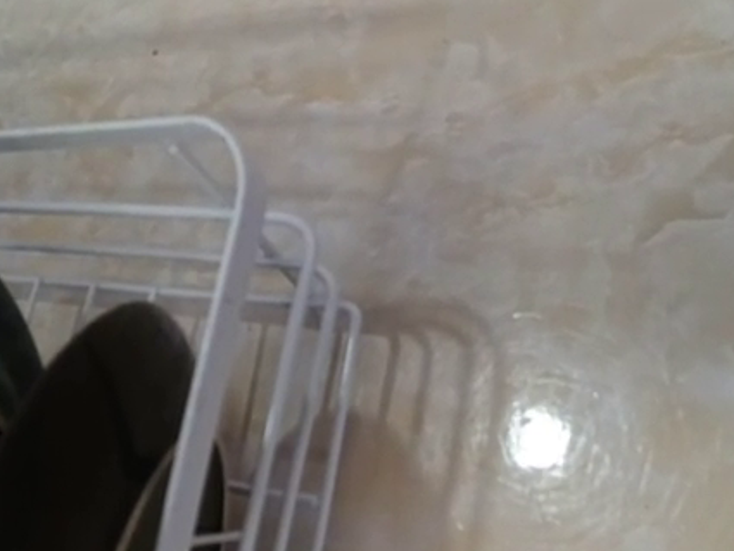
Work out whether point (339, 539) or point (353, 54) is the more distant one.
point (353, 54)

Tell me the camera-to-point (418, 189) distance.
12.0 inches

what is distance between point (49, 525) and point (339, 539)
5.6 inches

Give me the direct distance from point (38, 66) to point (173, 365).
10.8 inches

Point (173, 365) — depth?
7.9 inches

